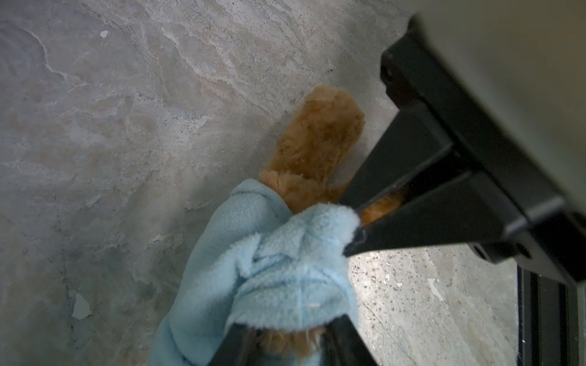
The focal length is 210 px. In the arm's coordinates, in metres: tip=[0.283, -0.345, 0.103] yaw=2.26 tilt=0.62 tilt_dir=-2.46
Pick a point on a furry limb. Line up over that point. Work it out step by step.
Furry limb: at (313, 142)
Where the gripper would land: (286, 307)
Offset right in the image ≈ 0.020 m
Offset up in the image ≈ 0.090 m
Image right, in the arm's axes = (cos(yaw), sin(yaw)) = (cos(2.26), sin(2.26)) = (-0.636, 0.772)
Image up, in the arm's axes = (-sin(yaw), cos(yaw)) = (-0.772, -0.636)
Move = offset right × image right + offset up × image up = 0.020 × (-0.636, 0.772) + 0.090 × (-0.772, -0.636) = (-0.082, -0.042) m
Target = tip + move = (0.283, -0.345) + (-0.082, -0.042) = (0.201, -0.387) m
Distance to move = √((-0.082)² + (-0.042)²) = 0.092 m
Lined up before the move (within 0.02 m)? 0.092 ≥ 0.02, so no
